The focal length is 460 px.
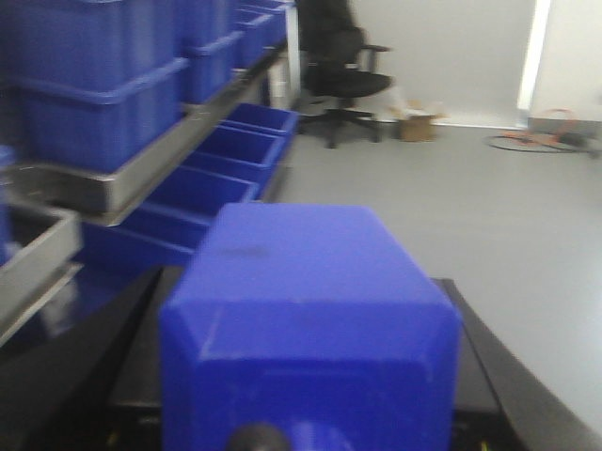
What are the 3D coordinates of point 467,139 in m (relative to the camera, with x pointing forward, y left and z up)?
(3.339, -1.276, 0.466)

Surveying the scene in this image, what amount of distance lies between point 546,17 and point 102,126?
127.44 inches

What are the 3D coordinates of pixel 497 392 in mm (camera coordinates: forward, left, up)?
(78, -35, -31)

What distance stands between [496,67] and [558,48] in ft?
1.285

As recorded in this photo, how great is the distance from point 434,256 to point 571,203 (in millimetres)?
968

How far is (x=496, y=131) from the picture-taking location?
3.471 metres

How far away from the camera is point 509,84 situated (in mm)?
3377

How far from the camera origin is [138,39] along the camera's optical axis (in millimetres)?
840

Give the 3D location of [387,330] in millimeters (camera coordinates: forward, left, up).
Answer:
(71, -15, -19)

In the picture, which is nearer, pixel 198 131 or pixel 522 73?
pixel 198 131

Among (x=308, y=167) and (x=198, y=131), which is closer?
(x=198, y=131)

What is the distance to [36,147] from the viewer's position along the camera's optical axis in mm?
890

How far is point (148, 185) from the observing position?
3.096 ft

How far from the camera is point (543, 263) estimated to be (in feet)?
6.525

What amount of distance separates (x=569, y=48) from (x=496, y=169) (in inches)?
42.68

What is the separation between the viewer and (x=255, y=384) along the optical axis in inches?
2.60

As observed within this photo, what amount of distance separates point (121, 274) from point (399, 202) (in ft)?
5.183

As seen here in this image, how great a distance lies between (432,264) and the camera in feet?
6.560

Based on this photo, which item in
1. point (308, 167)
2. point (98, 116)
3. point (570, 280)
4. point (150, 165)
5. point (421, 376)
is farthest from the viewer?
point (308, 167)

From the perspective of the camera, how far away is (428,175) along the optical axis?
9.233ft

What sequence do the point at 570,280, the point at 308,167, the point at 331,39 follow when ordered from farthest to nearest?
the point at 331,39, the point at 308,167, the point at 570,280
